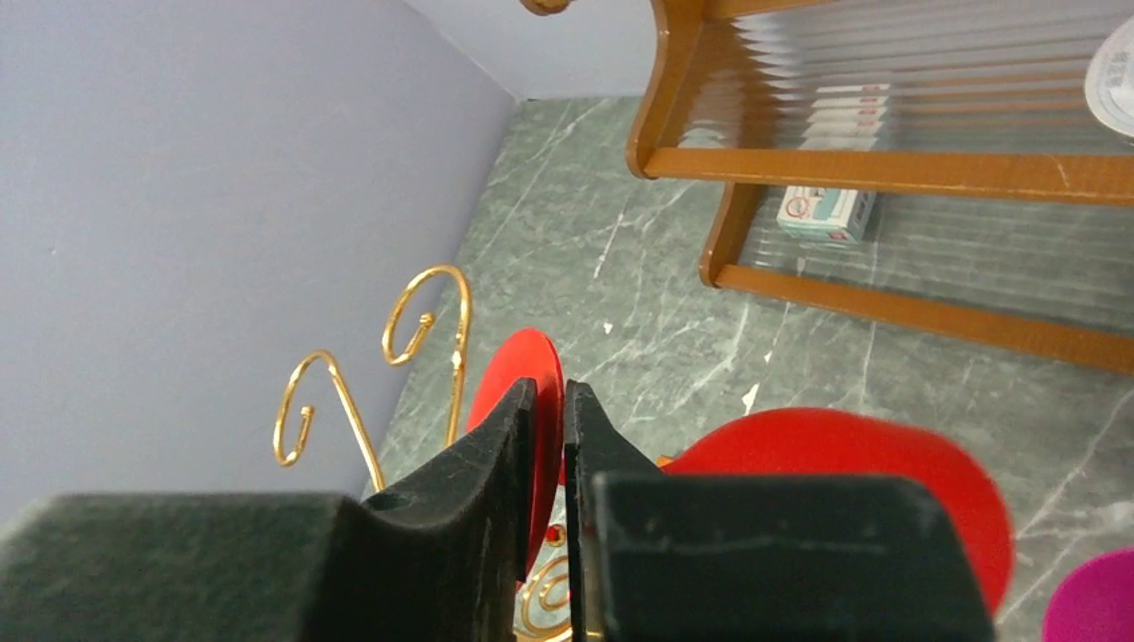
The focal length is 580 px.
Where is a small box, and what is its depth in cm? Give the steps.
Position in the image: (824, 214)
Opposite edges: (779, 211), (867, 219)
Size in pixels = sqrt((867 - 779)^2 + (219 - 211)^2) = 88 px
Actual size ≈ 6.3 cm
Distance = focal length * actual size / size in pixels = 580 * 6.3 / 88 = 41.5 cm
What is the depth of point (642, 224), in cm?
62.0
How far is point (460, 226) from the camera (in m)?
0.860
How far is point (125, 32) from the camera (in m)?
0.559
